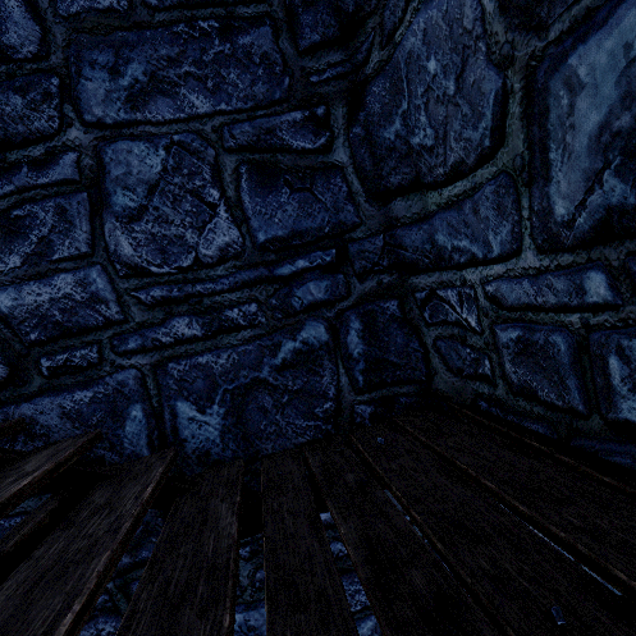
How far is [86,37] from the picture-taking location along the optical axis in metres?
2.49

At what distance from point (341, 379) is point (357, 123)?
1610mm

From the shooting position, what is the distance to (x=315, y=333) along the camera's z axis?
105 inches

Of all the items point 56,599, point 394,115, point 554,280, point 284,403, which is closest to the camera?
point 56,599

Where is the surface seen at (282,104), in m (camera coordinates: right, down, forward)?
(-0.21, -1.31, 2.65)

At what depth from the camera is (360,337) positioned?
2715 mm

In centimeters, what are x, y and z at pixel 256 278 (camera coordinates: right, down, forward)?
(-38, -24, 262)

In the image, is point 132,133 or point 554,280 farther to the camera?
point 132,133

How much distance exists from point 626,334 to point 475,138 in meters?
1.00

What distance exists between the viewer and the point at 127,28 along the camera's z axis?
252 centimetres

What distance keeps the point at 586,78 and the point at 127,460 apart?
280 cm

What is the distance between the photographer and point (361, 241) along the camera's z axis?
2.68 metres

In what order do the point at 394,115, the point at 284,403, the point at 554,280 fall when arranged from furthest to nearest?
1. the point at 284,403
2. the point at 394,115
3. the point at 554,280

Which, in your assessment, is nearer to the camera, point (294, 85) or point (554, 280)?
point (554, 280)

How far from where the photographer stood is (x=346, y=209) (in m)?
2.68

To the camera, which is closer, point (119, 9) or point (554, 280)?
point (554, 280)

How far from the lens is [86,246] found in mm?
2481

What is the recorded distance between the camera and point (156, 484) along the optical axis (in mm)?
1851

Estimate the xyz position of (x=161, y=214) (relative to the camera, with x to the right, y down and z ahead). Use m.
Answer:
(-0.92, -0.61, 2.54)

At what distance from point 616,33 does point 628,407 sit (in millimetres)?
1074

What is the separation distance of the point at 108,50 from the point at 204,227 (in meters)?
1.08

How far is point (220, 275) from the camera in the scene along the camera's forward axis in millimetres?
2589

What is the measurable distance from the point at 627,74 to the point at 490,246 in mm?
814
